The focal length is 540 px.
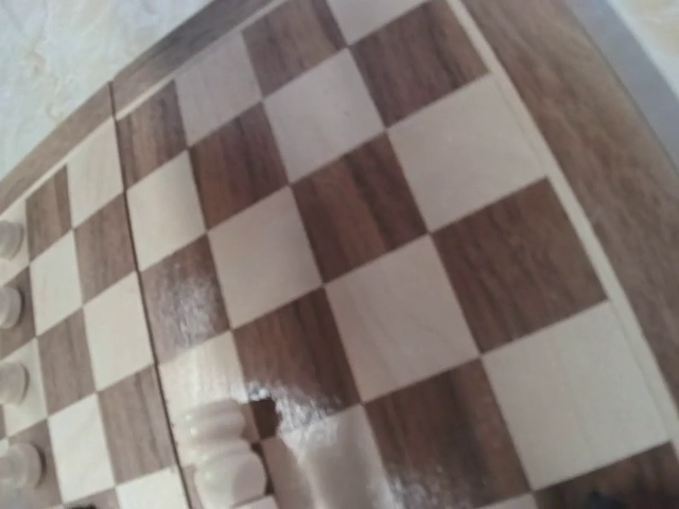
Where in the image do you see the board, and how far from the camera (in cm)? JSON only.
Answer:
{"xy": [350, 203], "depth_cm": 13.6}

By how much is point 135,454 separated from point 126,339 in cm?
3.5

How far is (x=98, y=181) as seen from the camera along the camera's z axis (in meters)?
0.185

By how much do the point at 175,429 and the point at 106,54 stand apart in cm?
19.2

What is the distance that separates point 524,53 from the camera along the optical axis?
12.3cm

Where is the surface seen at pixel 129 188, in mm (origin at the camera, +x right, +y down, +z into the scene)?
(-69, -23, 176)

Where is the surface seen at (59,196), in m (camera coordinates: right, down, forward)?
(-0.106, -0.023, 0.195)

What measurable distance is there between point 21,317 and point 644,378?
20.7 cm

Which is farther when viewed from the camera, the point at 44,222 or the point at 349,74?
the point at 44,222

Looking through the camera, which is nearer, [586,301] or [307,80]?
[586,301]

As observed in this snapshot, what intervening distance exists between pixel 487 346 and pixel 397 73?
0.074 meters

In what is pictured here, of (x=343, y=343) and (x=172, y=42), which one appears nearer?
(x=343, y=343)

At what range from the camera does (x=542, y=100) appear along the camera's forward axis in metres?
0.119

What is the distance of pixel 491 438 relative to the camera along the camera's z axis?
0.357 ft

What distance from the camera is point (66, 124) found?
204mm

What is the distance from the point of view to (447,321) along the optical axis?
11.9cm

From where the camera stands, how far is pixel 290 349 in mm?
135

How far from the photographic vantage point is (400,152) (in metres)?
0.133
